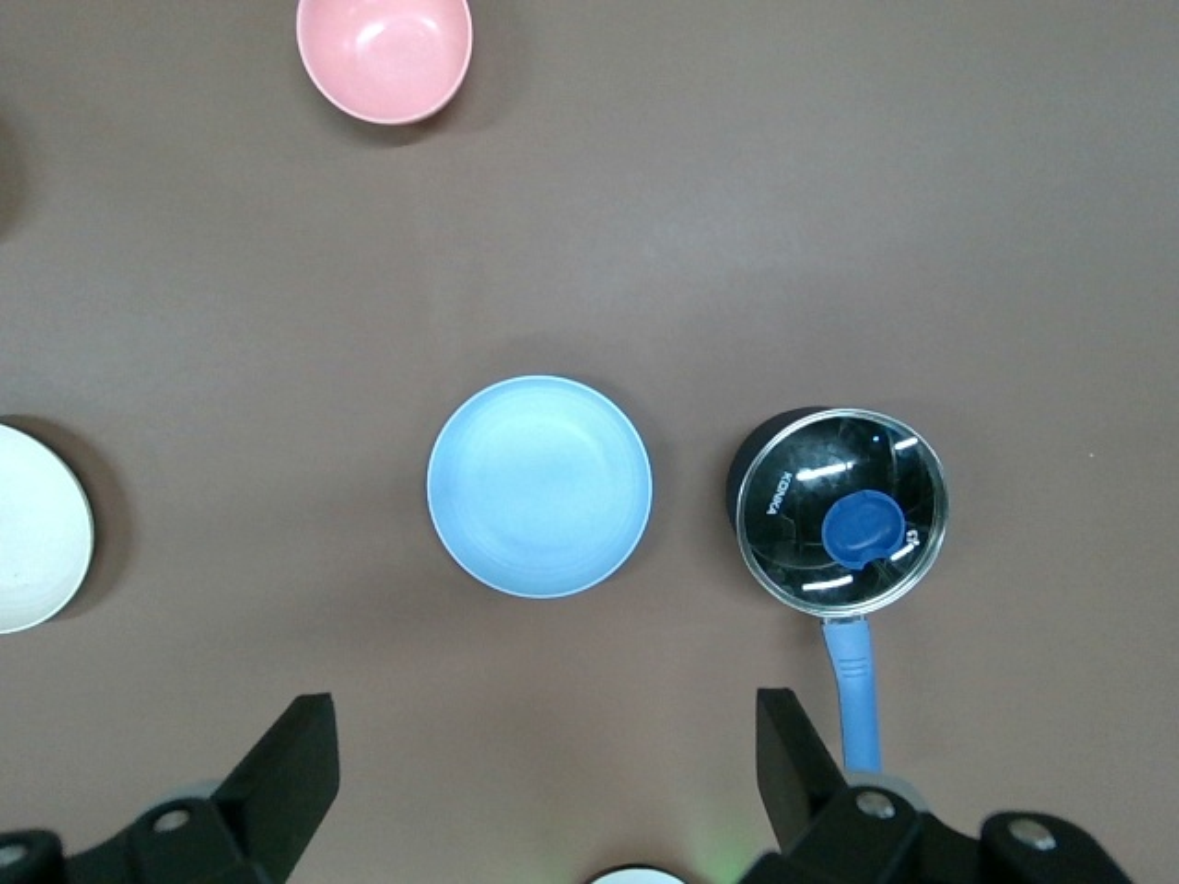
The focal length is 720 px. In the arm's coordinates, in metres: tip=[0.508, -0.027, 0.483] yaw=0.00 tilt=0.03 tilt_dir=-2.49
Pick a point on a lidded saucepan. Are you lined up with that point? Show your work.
Lidded saucepan: pixel (837, 512)
Going straight down, the gripper lands at: (591, 437)
Error right in the picture ≈ 0.191 m
Error up in the picture ≈ -0.048 m
Picture right, in the arm's axes = (cos(yaw), sin(yaw)) = (cos(0.00), sin(0.00)) = (1.000, 0.000)
Picture up, in the arm's axes = (-sin(yaw), cos(yaw)) = (0.000, 1.000)
Move = error right × picture right + error up × picture up = 0.191 × (1.000, 0.000) + (-0.048) × (0.000, 1.000) = (0.191, -0.048) m
Target = tip + move = (0.508, -0.027) + (0.191, -0.048) = (0.699, -0.075) m
Length of the move = √(0.191² + (-0.048)²) = 0.197 m
Lined up (within 0.02 m)? 0.197 ≥ 0.02, so no
